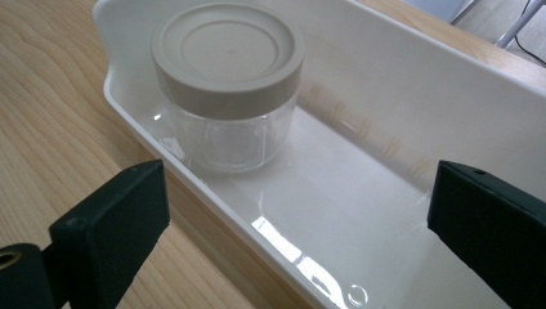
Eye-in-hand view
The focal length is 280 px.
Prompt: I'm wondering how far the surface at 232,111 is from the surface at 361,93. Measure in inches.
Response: 4.6 in

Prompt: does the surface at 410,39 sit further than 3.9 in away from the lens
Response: yes

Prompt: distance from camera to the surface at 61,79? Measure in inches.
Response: 9.5 in

